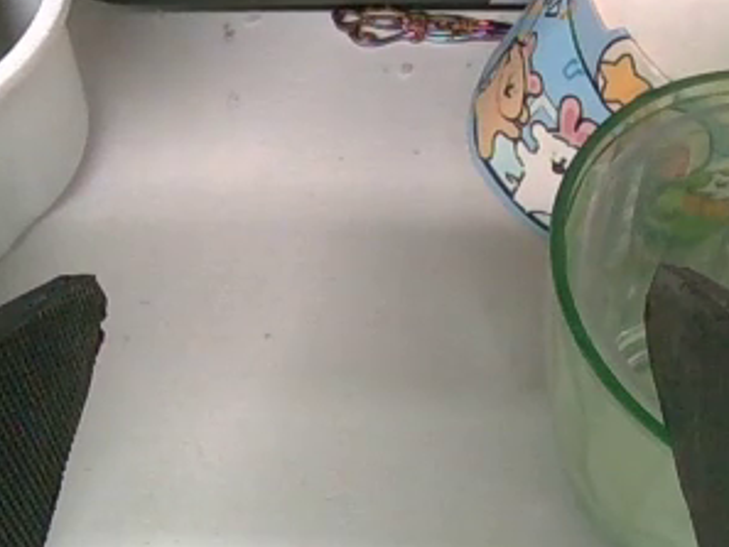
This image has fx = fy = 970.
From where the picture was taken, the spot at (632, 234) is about 7.5 in away.
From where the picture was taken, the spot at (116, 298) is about 10.3 in away.
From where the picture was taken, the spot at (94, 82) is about 12.0 in away.
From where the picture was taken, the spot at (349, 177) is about 11.0 in away.
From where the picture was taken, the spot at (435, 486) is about 9.1 in away.
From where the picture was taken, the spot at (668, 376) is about 5.5 in away.
